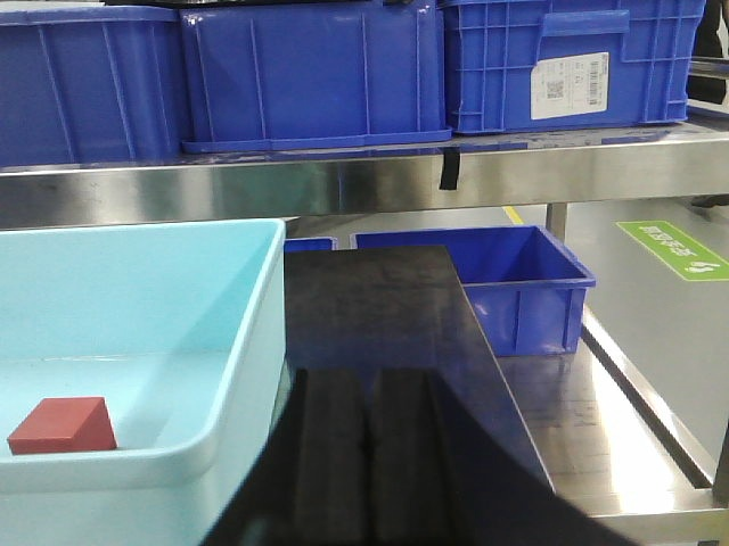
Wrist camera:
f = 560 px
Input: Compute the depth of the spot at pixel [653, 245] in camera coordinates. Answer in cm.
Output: 261.0
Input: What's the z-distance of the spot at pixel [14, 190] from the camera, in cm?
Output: 58.0
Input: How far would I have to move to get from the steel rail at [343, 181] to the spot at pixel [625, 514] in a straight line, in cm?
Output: 64.6
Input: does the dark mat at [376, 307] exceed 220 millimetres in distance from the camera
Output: yes
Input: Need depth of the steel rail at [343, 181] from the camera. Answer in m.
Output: 0.581
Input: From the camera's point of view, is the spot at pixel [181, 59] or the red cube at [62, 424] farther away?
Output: spot at pixel [181, 59]
